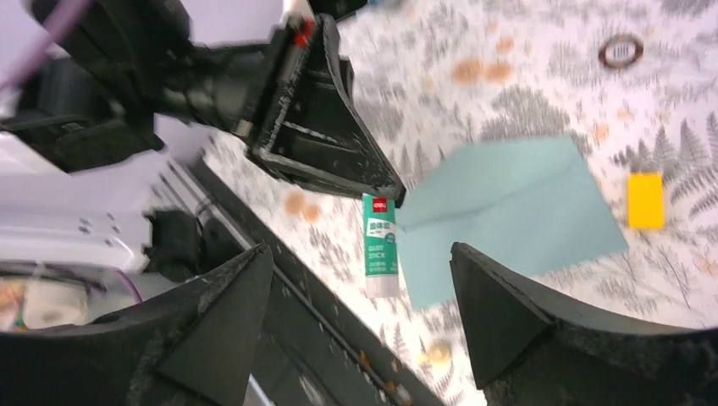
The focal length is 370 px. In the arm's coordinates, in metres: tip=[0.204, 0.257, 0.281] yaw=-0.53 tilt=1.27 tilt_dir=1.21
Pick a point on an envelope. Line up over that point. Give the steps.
Envelope: pixel (510, 199)
Going straight down, the gripper lands at: (495, 305)
Offset right in the image ≈ 0.029 m
Offset up in the image ≈ 0.111 m
Image right, in the arm's axes = (cos(yaw), sin(yaw)) = (cos(-0.53), sin(-0.53)) = (0.863, -0.506)
Image up, in the arm's axes = (-sin(yaw), cos(yaw)) = (0.506, 0.863)
Move = offset right × image right + offset up × image up = 0.029 × (0.863, -0.506) + 0.111 × (0.506, 0.863) = (0.081, 0.081) m
Target = tip + move = (0.204, 0.257) + (0.081, 0.081) = (0.285, 0.338) m
Distance to move = √(0.081² + 0.081²) = 0.115 m
Lined up already (within 0.02 m)? 0.115 ≥ 0.02, so no
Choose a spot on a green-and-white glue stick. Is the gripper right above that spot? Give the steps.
Green-and-white glue stick: pixel (380, 222)
Going straight down, the gripper lands at: (495, 305)
Offset right in the image ≈ -0.018 m
Offset up in the image ≈ 0.031 m
Image right, in the arm's axes = (cos(yaw), sin(yaw)) = (cos(-0.53), sin(-0.53)) = (0.863, -0.506)
Image up, in the arm's axes = (-sin(yaw), cos(yaw)) = (0.506, 0.863)
Move = offset right × image right + offset up × image up = -0.018 × (0.863, -0.506) + 0.031 × (0.506, 0.863) = (0.000, 0.036) m
Target = tip + move = (0.204, 0.257) + (0.000, 0.036) = (0.204, 0.293) m
Distance to move = √(0.000² + 0.036²) = 0.036 m
Lined up (within 0.02 m)? 0.036 ≥ 0.02, so no
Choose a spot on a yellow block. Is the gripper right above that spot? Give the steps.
Yellow block: pixel (647, 217)
Going straight down, the gripper lands at: (495, 305)
Offset right in the image ≈ 0.142 m
Offset up in the image ≈ 0.068 m
Image right, in the arm's axes = (cos(yaw), sin(yaw)) = (cos(-0.53), sin(-0.53)) = (0.863, -0.506)
Image up, in the arm's axes = (-sin(yaw), cos(yaw)) = (0.506, 0.863)
Move = offset right × image right + offset up × image up = 0.142 × (0.863, -0.506) + 0.068 × (0.506, 0.863) = (0.157, -0.013) m
Target = tip + move = (0.204, 0.257) + (0.157, -0.013) = (0.361, 0.244) m
Distance to move = √(0.157² + (-0.013)²) = 0.158 m
Lined up (within 0.02 m)? 0.158 ≥ 0.02, so no
